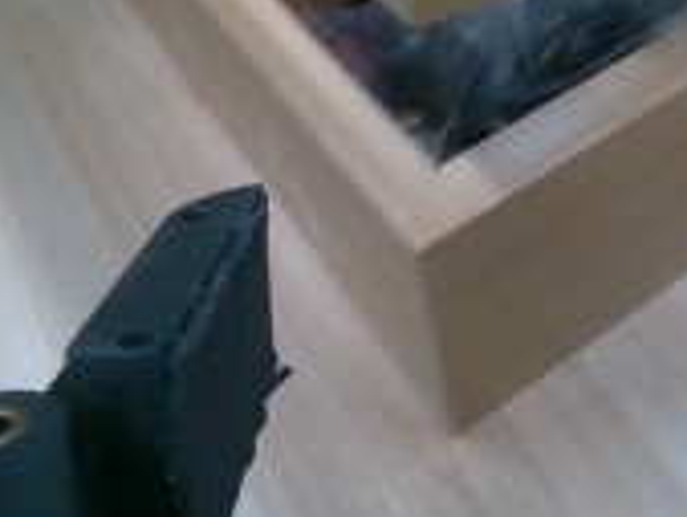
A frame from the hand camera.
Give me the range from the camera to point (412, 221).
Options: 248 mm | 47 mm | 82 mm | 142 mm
142 mm
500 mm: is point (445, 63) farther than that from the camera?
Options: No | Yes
No
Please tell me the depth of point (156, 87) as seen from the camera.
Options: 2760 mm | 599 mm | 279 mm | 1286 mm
279 mm
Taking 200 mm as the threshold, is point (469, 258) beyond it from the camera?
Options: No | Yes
No
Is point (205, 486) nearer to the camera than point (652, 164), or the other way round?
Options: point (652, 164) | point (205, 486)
point (205, 486)
